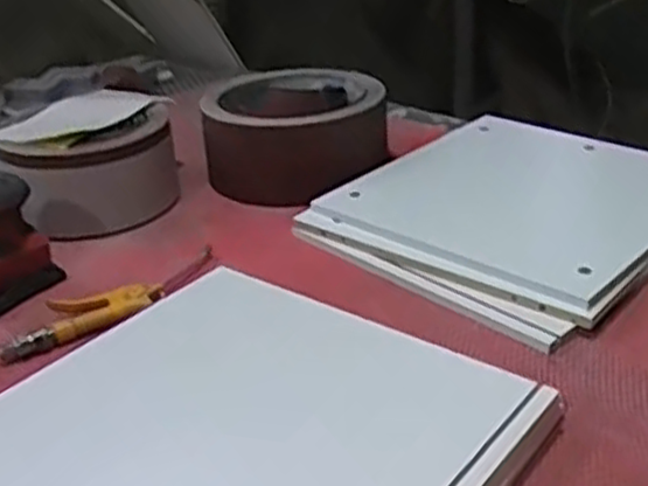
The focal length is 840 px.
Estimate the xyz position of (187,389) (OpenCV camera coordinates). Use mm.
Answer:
(-151, 162, 938)

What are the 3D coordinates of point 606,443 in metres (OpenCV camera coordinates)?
(0.229, 0.162, 0.680)

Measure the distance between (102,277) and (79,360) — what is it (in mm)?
258

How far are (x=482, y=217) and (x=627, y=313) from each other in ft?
1.582

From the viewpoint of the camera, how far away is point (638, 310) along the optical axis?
84.6cm

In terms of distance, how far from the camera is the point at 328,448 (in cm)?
106.9

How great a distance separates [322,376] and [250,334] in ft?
0.407

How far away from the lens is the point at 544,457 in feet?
2.218

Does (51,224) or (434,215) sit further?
(434,215)

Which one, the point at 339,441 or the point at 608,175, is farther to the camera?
the point at 608,175

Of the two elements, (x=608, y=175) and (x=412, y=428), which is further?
(x=608, y=175)

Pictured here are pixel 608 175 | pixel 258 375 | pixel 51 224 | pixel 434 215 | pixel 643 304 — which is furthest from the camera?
pixel 608 175

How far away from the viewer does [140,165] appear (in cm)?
114.5

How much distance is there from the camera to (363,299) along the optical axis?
113.5 centimetres

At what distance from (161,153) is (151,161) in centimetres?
2.8

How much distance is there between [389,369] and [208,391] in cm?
22.2

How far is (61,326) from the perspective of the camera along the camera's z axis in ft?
2.930

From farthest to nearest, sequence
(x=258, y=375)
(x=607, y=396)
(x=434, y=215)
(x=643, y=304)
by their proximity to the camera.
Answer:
(x=434, y=215)
(x=258, y=375)
(x=643, y=304)
(x=607, y=396)

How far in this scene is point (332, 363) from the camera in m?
1.012

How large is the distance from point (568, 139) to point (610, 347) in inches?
24.17

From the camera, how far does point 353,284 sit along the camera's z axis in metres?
1.143

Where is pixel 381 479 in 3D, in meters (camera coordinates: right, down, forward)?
(0.074, 0.304, 1.083)

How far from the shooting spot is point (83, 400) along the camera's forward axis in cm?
86.4
